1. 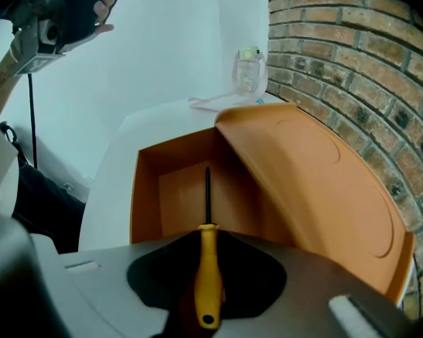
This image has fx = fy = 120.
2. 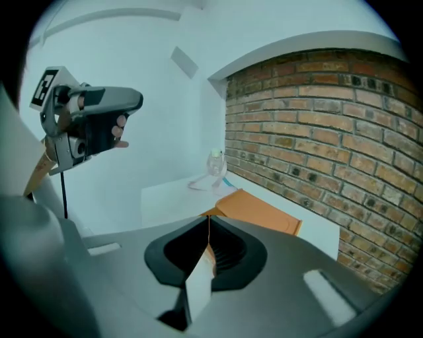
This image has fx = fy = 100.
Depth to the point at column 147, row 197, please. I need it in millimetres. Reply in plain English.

Estimated at 438 mm.

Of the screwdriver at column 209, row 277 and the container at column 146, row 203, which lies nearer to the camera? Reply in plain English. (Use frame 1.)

Pretty sure it's the screwdriver.

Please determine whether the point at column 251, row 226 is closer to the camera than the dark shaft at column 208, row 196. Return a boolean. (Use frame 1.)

True

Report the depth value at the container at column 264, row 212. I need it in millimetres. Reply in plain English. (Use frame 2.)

271 mm.

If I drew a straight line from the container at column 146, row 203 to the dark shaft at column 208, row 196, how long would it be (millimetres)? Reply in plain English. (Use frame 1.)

The distance is about 72 mm.

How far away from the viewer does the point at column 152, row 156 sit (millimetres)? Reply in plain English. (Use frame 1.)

The depth is 141 mm.

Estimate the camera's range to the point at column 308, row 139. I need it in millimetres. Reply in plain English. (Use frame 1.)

Somewhere near 106 mm.

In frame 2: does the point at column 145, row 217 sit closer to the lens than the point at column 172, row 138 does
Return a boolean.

True

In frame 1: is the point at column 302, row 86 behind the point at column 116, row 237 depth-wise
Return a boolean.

True

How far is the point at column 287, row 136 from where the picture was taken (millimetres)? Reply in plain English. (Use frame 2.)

That's 378 mm.

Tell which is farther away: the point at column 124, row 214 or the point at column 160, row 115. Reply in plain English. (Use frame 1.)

That would be the point at column 160, row 115.

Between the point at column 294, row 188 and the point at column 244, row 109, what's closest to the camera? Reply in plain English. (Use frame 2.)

The point at column 294, row 188 is in front.

